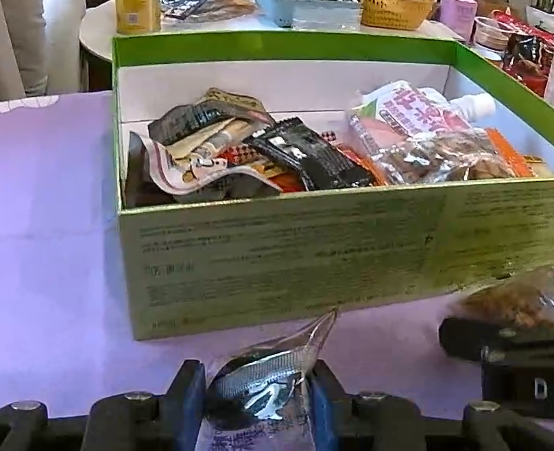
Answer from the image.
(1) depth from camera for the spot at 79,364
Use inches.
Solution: 7.8in
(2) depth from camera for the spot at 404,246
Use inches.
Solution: 8.7in
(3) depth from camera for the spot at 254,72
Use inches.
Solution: 14.5in
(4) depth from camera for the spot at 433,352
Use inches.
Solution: 8.8in
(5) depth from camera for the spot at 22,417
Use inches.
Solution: 3.3in
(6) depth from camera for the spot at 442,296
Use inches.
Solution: 10.0in
